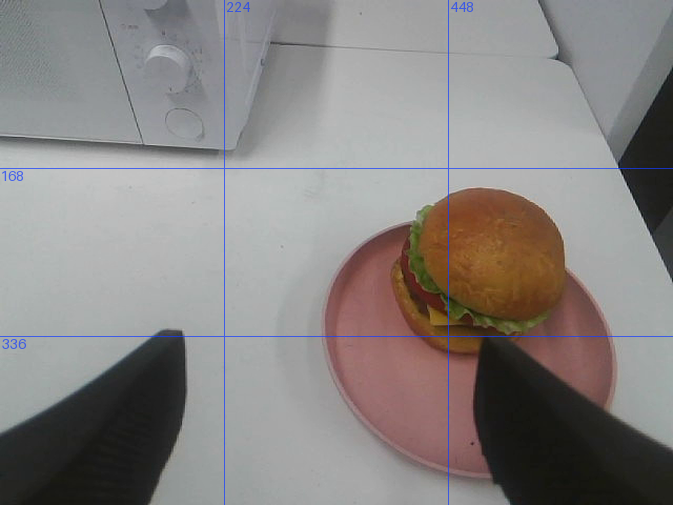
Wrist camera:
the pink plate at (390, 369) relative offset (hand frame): 4.3cm to the right; 15.3cm down; 21.3cm forward
